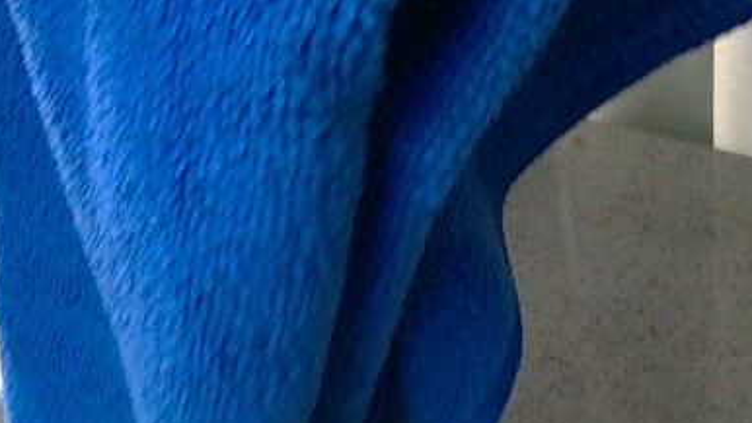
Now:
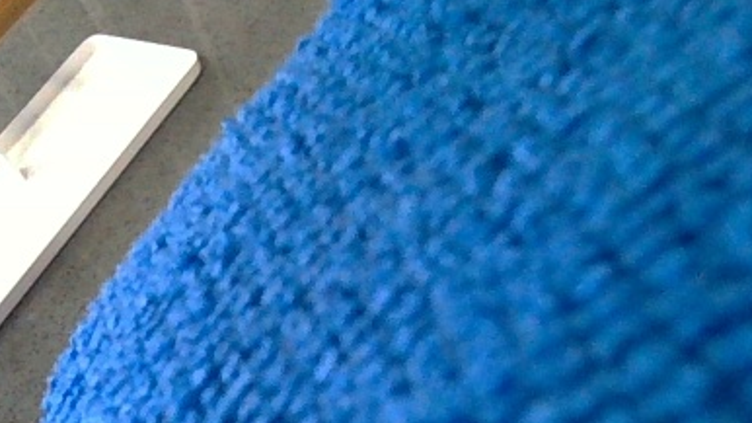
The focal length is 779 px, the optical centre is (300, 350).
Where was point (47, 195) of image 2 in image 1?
hidden
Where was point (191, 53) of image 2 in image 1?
hidden
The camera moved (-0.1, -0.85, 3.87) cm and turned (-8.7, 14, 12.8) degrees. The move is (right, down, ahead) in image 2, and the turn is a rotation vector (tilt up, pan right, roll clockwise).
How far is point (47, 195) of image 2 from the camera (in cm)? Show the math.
Match in image 1: hidden, so can't triangulate
Depth ≈ 48.5 cm
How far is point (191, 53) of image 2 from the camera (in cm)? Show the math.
Match in image 1: hidden, so can't triangulate
Depth ≈ 50.7 cm
